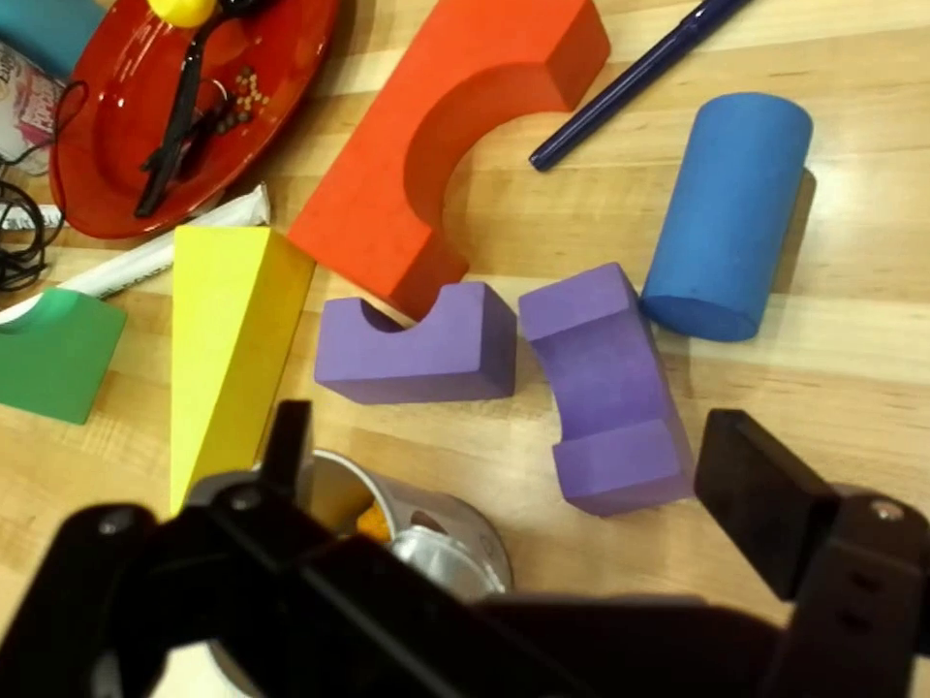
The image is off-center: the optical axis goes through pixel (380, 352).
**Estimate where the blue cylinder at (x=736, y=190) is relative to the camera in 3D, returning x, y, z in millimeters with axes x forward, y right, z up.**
(230, 116, 51)

